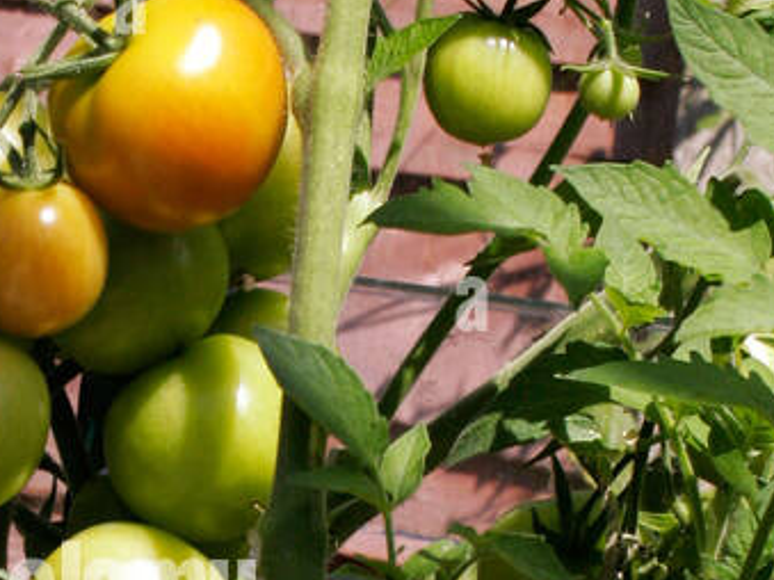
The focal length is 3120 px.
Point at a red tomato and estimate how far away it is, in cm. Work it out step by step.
Pixel: (179, 110)
Edges: (110, 213), (252, 10)
Apparent size = √((252 − 110)² + (213 − 10)²) = 248 px
Actual size ≈ 6.5 cm
Distance = focal length × actual size / apparent size = 3120 × 6.5 / 248 = 81.8 cm
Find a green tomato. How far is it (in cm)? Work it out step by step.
Pixel: (199, 441)
Edges: (176, 530), (227, 334)
Apparent size = √((227 − 176)² + (530 − 334)²) = 203 px
Actual size ≈ 5.6 cm
Distance = focal length × actual size / apparent size = 3120 × 5.6 / 203 = 86.1 cm
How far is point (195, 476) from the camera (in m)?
0.854
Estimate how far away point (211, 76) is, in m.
0.816
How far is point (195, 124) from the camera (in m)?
0.816
